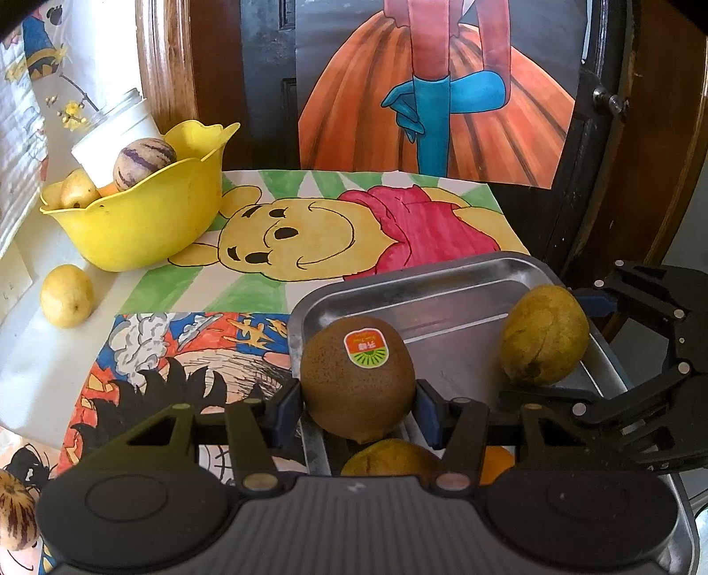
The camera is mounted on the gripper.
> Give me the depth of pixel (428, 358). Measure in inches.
7.9 inches
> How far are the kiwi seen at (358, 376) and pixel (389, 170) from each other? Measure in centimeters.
59.0 centimeters
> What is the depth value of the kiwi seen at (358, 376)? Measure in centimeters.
13.3 centimeters
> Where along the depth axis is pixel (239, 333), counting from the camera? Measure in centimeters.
21.7 centimeters
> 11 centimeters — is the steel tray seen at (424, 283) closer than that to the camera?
nope
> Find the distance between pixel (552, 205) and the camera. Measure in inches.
27.4 inches
